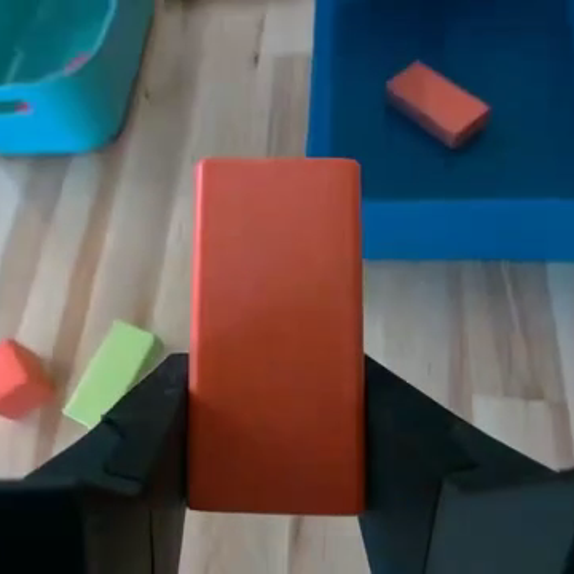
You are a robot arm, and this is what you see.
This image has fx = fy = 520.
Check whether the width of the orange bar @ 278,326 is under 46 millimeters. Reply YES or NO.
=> YES
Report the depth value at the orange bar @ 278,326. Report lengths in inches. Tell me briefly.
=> The range from the camera to the orange bar @ 278,326 is 3.5 inches.
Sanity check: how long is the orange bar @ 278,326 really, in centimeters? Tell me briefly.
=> At full length, the orange bar @ 278,326 measures close to 6.1 centimeters.
